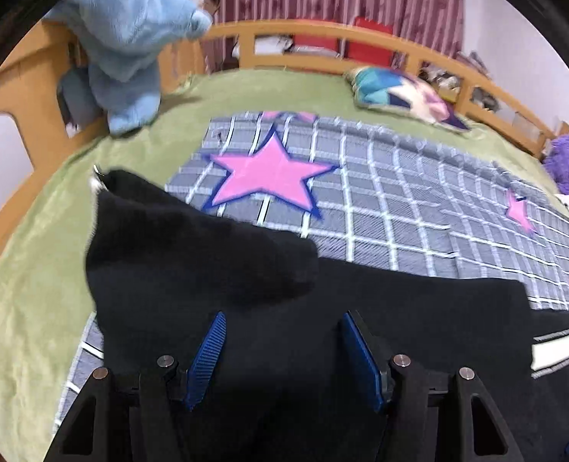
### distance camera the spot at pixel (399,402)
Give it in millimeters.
The camera is 49 millimeters from the spot at pixel (399,402).

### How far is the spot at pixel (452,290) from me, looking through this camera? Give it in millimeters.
Close to 147 millimeters.

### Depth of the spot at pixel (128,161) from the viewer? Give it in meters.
Roughly 0.330 meters.

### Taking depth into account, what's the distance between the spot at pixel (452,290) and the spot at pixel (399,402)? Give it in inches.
Looks like 5.5 inches.

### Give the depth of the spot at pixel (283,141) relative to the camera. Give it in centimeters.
It's 33.8 centimeters away.

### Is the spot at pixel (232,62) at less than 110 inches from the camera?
yes

